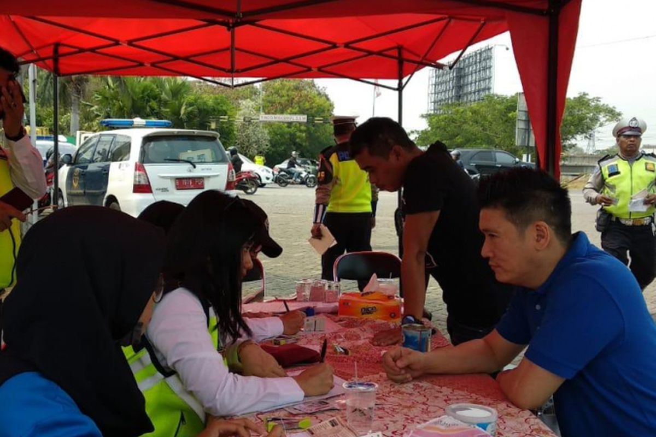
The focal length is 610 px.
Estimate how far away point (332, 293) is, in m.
3.29
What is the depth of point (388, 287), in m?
3.25
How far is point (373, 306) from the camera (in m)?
2.92
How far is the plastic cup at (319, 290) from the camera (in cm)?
331.6
